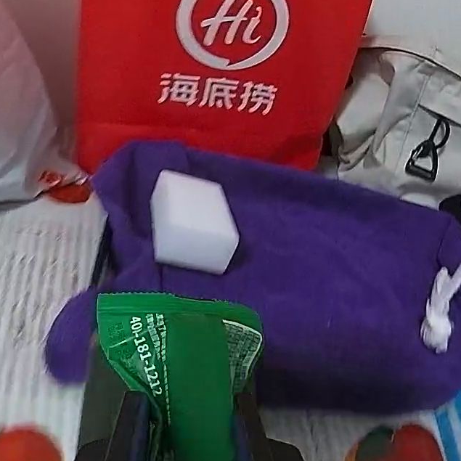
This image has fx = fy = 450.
In the frame, the purple towel located at column 289, row 290 relative to the crumpled white tissue is on the left.
Vertical direction in the photo, the red paper bag located at column 223, row 28 to the white sponge block located at column 194, row 221: down.
The white sponge block located at column 194, row 221 is placed, relative to the purple towel located at column 289, row 290, to the left in this shot.
The crumpled white tissue sits, compared with the red paper bag located at column 223, row 28, to the right in the photo.
